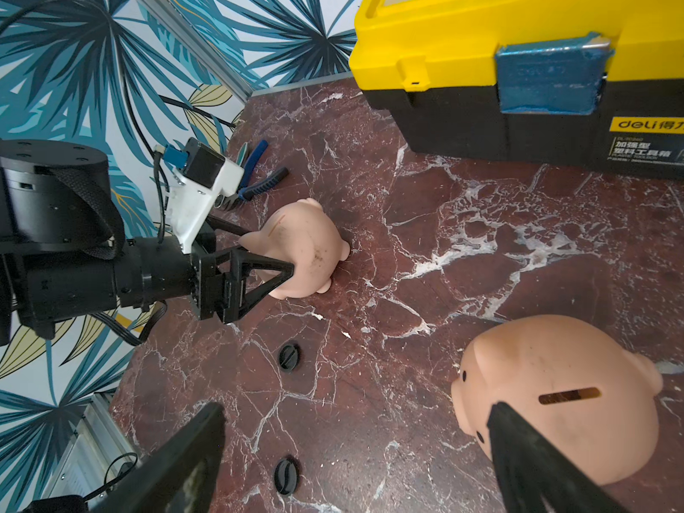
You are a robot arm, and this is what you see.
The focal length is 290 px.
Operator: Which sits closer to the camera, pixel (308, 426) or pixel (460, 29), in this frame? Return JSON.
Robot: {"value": "pixel (460, 29)"}
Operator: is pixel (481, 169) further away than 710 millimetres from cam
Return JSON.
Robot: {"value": false}
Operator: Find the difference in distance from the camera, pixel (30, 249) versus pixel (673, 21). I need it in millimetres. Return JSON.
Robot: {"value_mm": 61}
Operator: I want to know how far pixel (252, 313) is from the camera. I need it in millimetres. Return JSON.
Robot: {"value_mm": 471}
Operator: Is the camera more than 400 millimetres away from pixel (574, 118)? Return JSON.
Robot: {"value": false}
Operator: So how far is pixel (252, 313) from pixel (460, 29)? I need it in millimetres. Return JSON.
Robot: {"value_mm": 425}
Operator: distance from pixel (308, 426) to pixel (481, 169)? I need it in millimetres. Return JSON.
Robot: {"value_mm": 361}
